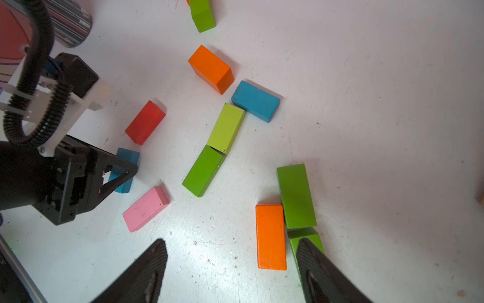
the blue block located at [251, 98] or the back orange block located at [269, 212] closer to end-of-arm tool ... The back orange block
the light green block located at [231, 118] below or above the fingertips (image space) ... Above
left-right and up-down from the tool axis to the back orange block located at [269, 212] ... Right by 3.7 cm, down by 4.9 cm
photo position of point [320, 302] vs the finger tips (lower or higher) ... Lower
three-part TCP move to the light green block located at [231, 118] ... Left by 0.6 cm, up by 2.3 cm, forward by 15.9 cm
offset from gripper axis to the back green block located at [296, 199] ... Right by 6.5 cm, down by 3.4 cm
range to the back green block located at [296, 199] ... 17.8 cm
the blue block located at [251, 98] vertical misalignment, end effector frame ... Up by 4.6 cm
